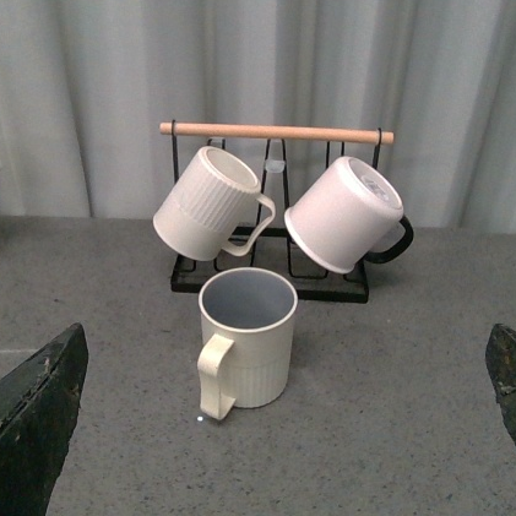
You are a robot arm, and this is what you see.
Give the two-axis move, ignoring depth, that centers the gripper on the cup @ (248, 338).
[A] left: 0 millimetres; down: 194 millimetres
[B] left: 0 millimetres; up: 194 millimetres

[A] left: 0 millimetres; down: 194 millimetres

